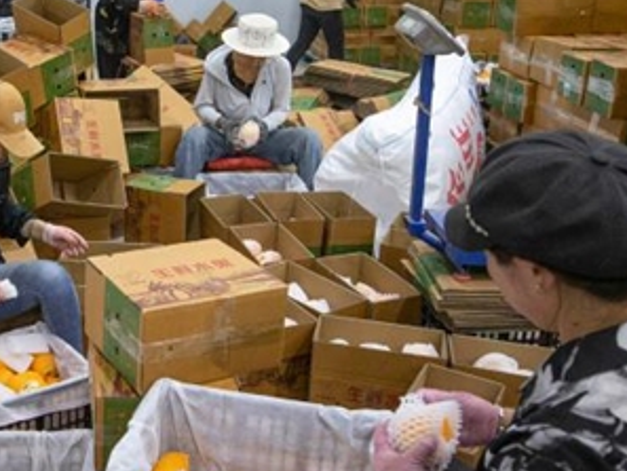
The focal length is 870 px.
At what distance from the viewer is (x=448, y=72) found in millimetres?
4344

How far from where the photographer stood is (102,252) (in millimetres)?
3139

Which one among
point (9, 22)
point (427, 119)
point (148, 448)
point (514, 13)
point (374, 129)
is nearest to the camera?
point (148, 448)

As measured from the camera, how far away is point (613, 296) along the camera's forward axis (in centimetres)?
137

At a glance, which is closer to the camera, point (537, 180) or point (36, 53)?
point (537, 180)

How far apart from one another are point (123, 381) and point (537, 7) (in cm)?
356

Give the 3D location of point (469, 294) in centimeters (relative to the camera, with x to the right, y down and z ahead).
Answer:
(48, 19, 300)

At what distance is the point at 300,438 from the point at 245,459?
0.49 ft

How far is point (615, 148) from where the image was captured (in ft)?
4.73

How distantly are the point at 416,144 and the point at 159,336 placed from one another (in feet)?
5.81

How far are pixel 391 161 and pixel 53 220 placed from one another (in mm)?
1556

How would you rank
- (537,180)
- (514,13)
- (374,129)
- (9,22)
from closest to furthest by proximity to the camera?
1. (537,180)
2. (374,129)
3. (514,13)
4. (9,22)

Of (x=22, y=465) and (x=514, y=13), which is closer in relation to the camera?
(x=22, y=465)

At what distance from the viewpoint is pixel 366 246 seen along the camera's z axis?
357 centimetres

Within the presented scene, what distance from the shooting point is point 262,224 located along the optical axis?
3.37 metres

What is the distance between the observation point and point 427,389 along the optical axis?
2.09 metres

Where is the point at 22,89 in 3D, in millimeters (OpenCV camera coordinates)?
(-1344, -682, 3873)

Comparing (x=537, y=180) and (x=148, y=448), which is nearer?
(x=537, y=180)

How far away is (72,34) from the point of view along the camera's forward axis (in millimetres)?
4681

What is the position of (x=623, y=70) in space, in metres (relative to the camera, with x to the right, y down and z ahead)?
(1.31, -0.71, 4.22)

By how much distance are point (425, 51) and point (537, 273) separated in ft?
6.92

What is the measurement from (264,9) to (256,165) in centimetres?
503

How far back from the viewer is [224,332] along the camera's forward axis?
7.16ft
